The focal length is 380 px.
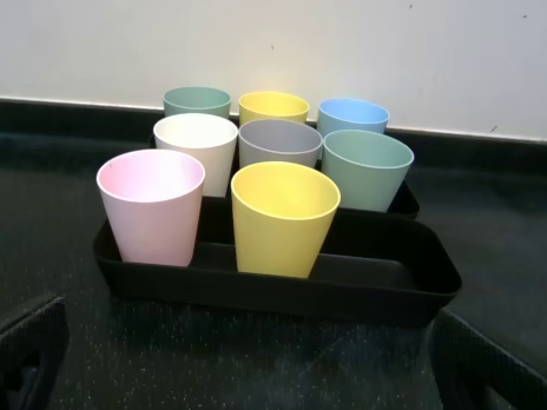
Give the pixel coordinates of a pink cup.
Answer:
[150,206]

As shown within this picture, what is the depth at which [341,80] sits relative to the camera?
0.46m

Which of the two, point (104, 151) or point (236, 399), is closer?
point (236, 399)

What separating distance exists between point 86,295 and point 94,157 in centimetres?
22.6

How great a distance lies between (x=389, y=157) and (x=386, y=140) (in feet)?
0.05

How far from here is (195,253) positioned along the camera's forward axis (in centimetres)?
32.8

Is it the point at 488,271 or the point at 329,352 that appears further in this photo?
the point at 488,271

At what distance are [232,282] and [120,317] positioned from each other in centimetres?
8.6

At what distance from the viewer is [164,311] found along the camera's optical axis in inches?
10.77

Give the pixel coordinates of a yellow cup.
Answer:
[285, 216]

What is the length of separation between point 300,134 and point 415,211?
124mm

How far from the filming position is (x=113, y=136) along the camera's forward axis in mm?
473

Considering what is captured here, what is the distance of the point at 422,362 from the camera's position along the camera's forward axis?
269mm

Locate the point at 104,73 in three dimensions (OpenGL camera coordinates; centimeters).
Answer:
(-20.4, 15.9, -44.0)

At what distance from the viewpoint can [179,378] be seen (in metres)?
0.23

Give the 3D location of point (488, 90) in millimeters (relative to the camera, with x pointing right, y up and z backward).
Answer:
(247, 133, -472)

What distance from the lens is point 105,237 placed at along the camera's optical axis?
0.902 feet

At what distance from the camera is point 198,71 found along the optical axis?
1.454ft

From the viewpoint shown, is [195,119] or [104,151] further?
[104,151]

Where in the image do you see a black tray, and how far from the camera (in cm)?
(377, 277), 33.0 cm
